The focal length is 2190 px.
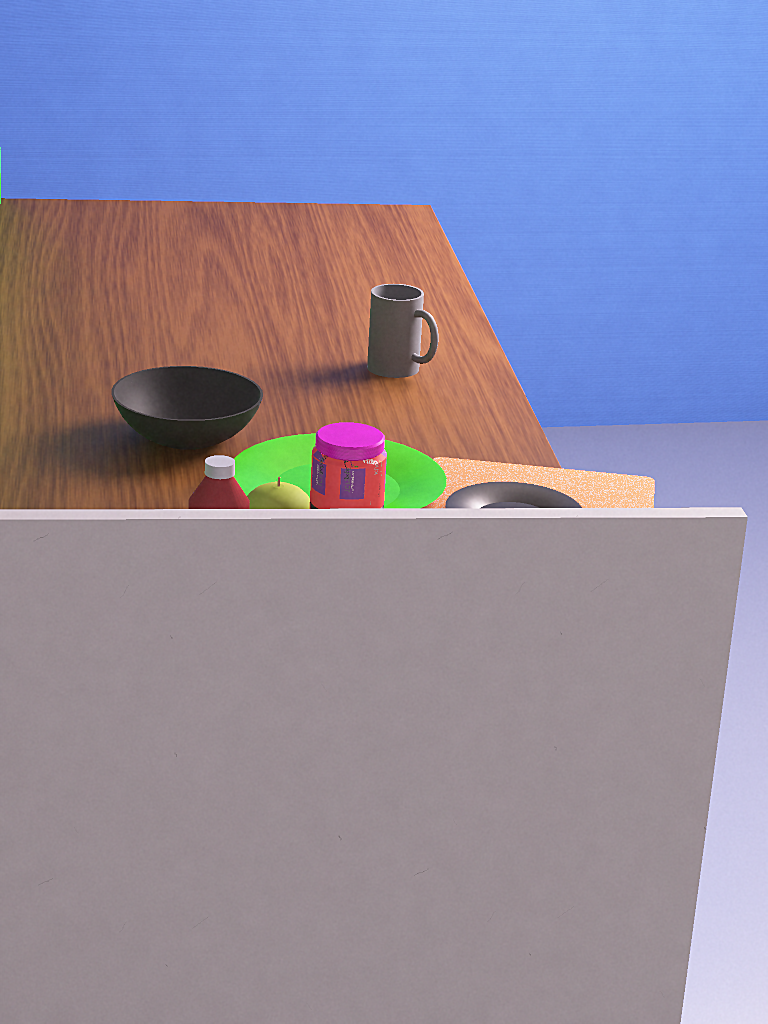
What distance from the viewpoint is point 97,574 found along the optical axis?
6.018ft

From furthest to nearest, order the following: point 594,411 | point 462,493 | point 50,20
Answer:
point 594,411
point 50,20
point 462,493

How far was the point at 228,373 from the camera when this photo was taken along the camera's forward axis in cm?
264.8

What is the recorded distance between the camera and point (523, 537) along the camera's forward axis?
1.870 meters

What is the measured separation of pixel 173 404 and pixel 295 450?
193 millimetres

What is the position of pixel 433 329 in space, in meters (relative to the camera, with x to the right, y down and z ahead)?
(0.063, -0.232, 2.780)

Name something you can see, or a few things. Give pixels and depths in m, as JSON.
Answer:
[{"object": "bowl", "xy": [187, 403], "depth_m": 2.653}]

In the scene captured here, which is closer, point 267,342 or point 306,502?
point 306,502

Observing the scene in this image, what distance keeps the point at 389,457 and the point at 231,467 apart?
1.332 feet

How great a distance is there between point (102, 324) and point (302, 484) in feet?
1.950

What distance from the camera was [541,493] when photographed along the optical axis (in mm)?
2468

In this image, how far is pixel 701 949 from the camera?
126.72 inches

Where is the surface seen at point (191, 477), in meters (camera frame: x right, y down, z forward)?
(-0.219, -0.039, 2.493)

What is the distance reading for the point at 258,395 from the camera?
2.596 metres

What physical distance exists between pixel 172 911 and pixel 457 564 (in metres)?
0.421

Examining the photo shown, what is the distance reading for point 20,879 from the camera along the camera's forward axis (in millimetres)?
1949

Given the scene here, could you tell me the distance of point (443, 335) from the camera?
117.26 inches

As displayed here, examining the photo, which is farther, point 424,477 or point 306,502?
point 424,477
